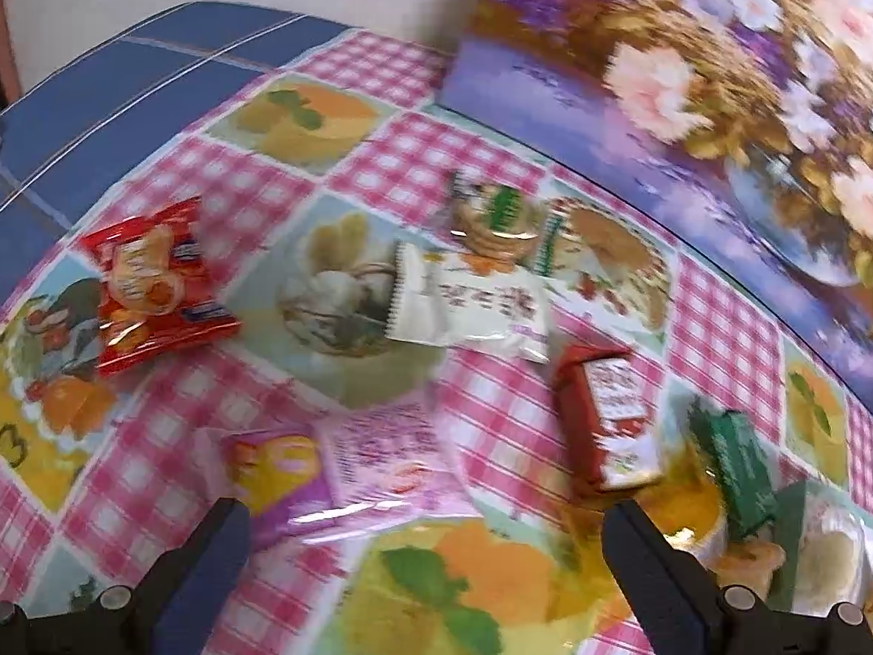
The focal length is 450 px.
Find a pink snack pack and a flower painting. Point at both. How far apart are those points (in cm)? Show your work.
Pink snack pack: at (361, 471), depth ≈ 15.9 cm
Flower painting: at (701, 73), depth ≈ 22.5 cm
Gap in the image plane ≈ 33.9 cm
Depth gap = 22.5 - 15.9 = 6.6 cm
Distance = √(gap in the image plane² + depth gap²) = √(33.9² + 6.6²) = 34.5 cm
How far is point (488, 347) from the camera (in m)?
0.225
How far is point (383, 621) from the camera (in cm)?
16.9
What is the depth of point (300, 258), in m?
0.236
